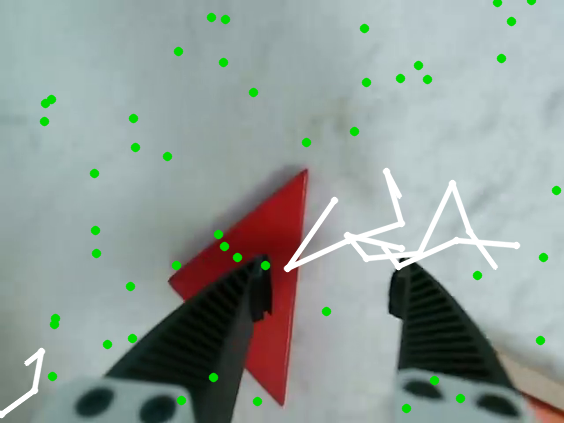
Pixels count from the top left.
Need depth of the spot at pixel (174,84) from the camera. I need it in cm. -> 16.3 centimeters
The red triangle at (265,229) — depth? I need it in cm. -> 15.3 centimeters
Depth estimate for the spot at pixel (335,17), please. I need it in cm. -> 15.3 centimeters
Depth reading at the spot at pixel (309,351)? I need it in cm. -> 17.4 centimeters
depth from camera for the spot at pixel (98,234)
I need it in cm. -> 17.8 centimeters
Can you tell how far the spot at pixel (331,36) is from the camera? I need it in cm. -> 15.4 centimeters
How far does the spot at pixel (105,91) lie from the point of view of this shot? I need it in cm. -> 16.7 centimeters
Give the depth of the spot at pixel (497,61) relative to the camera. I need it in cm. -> 14.9 centimeters
